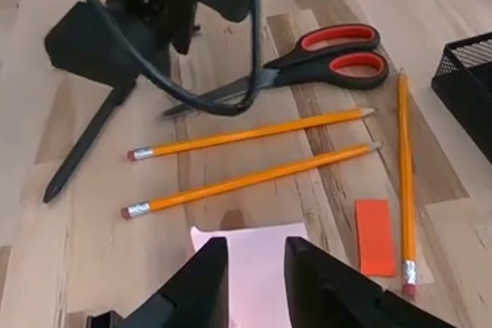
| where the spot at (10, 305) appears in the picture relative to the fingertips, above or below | below |
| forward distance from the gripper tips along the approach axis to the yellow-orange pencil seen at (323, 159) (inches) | 7 |
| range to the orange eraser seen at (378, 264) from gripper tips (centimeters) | 17 |
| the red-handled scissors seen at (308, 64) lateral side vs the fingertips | right |
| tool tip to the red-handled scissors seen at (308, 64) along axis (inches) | 10 |
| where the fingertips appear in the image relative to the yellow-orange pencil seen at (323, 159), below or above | below |
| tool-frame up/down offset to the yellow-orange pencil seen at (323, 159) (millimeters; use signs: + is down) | +36 |
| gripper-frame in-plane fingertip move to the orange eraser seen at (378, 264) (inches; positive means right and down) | (+3, +3) |
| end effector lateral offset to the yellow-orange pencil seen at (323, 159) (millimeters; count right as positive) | +60 |
